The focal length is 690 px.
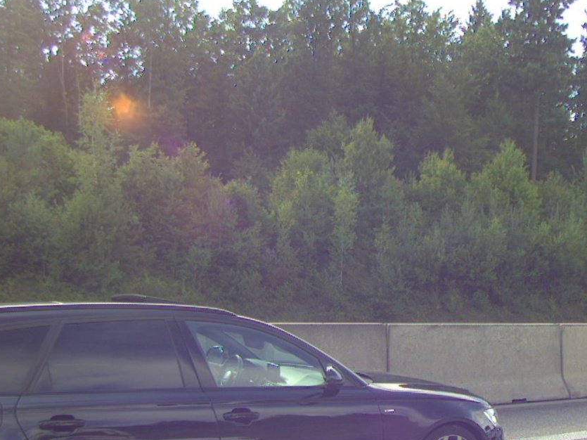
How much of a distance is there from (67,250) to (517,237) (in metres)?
26.3

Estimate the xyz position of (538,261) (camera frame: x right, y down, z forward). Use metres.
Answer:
(14.87, 2.39, 41.48)

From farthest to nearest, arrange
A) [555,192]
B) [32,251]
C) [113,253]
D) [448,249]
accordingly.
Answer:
[555,192]
[448,249]
[113,253]
[32,251]

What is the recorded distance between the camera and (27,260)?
2838 cm

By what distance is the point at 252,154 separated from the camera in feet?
187

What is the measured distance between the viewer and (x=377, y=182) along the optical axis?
139ft

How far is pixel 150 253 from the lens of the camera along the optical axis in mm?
32185

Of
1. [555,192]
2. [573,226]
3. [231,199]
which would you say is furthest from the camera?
[555,192]

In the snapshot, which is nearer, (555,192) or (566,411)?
(566,411)

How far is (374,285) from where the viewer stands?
115 ft

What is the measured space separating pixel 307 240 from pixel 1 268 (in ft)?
46.4

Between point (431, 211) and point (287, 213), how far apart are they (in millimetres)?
12674

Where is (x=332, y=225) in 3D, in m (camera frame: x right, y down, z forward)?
(2.02, 0.33, 35.33)

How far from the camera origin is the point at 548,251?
42218 mm

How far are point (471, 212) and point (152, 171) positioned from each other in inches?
814

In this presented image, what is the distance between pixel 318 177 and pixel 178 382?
1365 inches

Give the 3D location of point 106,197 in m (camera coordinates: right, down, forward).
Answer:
(-7.93, -0.88, 29.90)

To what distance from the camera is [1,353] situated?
11.3 feet

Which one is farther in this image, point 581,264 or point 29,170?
point 581,264

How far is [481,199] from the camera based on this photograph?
4609 centimetres

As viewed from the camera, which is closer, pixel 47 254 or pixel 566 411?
pixel 566 411

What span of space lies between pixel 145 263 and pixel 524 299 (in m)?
22.8

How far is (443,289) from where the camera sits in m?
38.3
